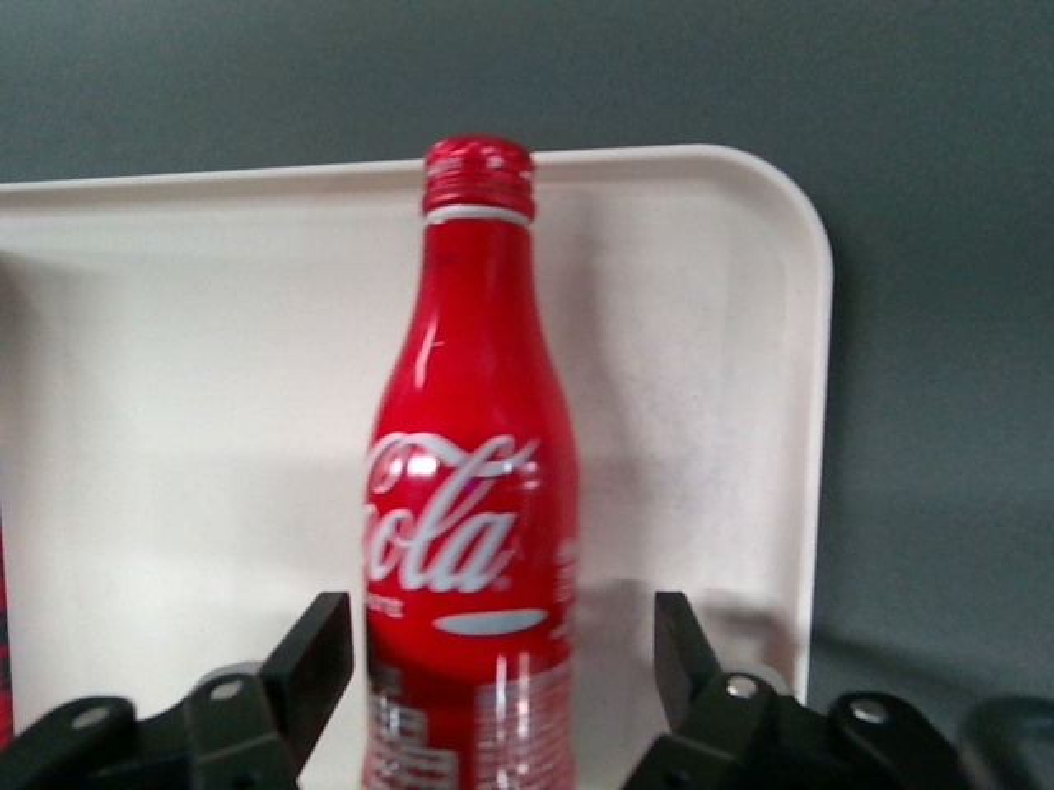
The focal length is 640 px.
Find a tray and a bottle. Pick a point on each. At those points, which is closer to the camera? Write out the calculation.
Tray: pixel (203, 328), depth: about 22.2 cm
Bottle: pixel (470, 535), depth: about 13.0 cm
Depths: 13.0 < 22.2
Closer to the camera: bottle
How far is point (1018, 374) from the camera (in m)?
0.153
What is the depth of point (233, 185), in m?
0.217
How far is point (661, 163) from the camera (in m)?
0.175
